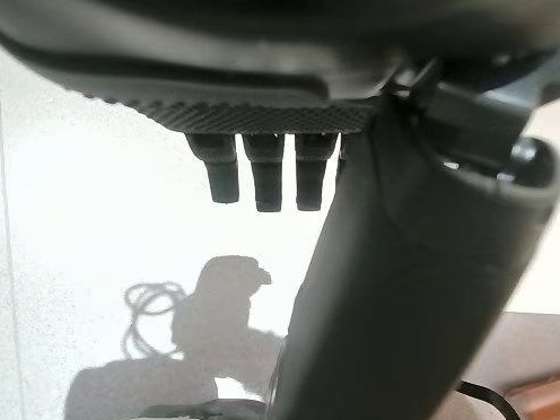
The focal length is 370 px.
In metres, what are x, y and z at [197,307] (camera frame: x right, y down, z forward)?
(-0.124, 0.147, 0.556)

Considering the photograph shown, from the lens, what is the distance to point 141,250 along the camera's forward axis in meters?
0.56

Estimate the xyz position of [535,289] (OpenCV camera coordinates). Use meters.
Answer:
(0.591, 0.184, 0.811)

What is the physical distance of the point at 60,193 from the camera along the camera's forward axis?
560mm

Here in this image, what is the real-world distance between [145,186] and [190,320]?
22.0 cm

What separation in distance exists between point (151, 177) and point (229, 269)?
0.19m

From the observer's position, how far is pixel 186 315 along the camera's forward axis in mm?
549

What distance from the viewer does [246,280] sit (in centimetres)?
58.9

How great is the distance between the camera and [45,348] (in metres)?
0.49

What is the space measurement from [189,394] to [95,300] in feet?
0.61

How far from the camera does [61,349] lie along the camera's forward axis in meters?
0.50

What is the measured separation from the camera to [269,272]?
1.976 feet

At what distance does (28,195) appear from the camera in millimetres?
550

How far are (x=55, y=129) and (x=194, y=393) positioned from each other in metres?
0.45

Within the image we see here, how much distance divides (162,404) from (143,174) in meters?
0.34

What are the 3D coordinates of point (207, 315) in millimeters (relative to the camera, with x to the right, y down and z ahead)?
(-109, 159, 557)

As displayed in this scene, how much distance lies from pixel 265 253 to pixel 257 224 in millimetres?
52

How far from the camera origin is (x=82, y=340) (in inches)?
19.97
